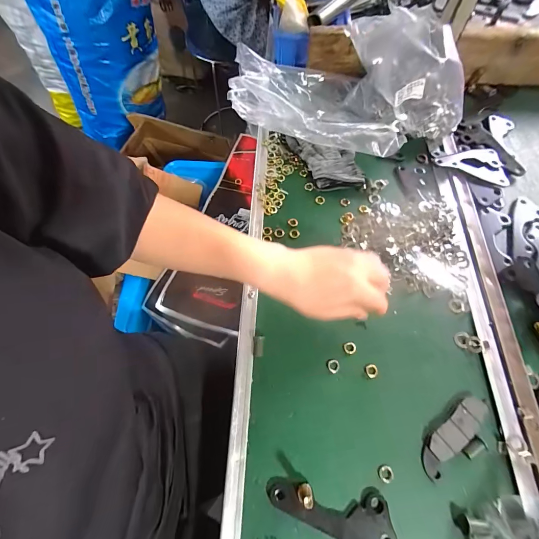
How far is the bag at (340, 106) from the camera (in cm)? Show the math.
Edges: (241, 118), (462, 66)
Real size ~ 31.4 cm
Size in the image = sqrt((462 - 241)**2 + (118 - 66)**2) = 227 px
Focal length ~ 300 px
Depth = focal length * real size / size in the image = 300 * 31.4 / 227 = 41.5 cm
